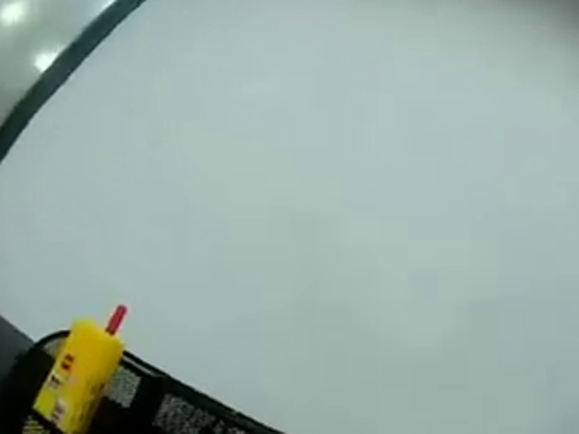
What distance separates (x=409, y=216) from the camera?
0.661 meters

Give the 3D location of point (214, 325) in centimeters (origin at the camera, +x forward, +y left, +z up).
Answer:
(58.9, 11.7, -16.8)

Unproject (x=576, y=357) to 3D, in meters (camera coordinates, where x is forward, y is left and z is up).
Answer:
(0.515, -0.504, -0.206)

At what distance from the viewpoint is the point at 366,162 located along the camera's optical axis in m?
0.717

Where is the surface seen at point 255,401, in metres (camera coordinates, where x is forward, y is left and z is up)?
(0.531, 0.049, -0.270)

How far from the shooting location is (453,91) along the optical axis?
2.642ft

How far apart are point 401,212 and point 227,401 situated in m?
0.425

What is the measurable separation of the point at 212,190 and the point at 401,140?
0.372 meters

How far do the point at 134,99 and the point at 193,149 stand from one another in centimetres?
24.1

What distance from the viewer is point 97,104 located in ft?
2.788

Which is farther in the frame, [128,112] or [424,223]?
[128,112]

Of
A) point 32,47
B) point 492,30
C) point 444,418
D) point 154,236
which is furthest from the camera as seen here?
point 492,30

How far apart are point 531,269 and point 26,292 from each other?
3.092 feet

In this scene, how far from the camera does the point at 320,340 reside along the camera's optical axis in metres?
0.570

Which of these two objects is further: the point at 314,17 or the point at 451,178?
the point at 314,17

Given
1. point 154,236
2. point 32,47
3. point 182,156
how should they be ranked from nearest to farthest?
point 154,236 < point 182,156 < point 32,47

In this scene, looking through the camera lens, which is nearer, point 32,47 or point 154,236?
point 154,236

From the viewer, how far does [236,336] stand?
0.579 meters

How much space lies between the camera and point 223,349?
570mm

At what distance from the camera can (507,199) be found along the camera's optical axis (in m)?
0.668

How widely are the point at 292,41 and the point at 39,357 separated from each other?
2.856 feet

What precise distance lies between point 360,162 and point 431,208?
15.3 cm

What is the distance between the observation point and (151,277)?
24.91 inches
